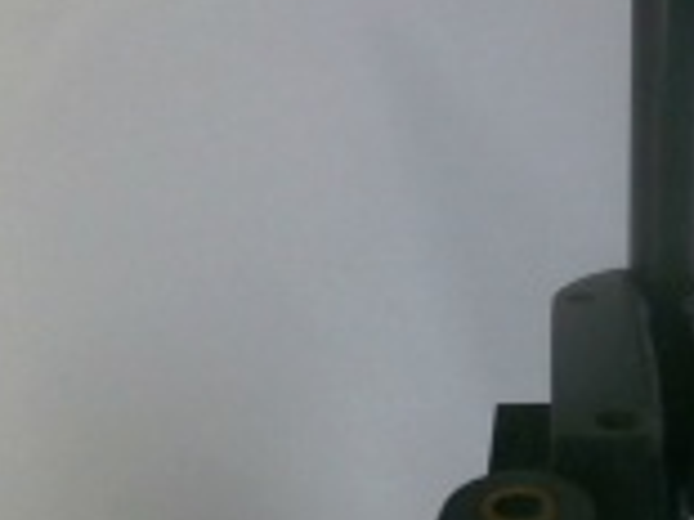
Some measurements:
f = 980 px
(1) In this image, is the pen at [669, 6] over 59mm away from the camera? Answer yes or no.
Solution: Yes.
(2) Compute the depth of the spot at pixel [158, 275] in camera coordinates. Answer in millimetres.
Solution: Roughly 193mm from the viewpoint.
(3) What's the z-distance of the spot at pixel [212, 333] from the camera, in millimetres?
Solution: I'd say 182mm.
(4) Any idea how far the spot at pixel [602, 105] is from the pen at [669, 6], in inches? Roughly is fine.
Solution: ~4in
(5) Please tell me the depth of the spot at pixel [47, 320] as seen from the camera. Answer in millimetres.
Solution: 194mm, roughly.
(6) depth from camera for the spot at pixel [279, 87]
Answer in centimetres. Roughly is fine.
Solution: 21cm, roughly.
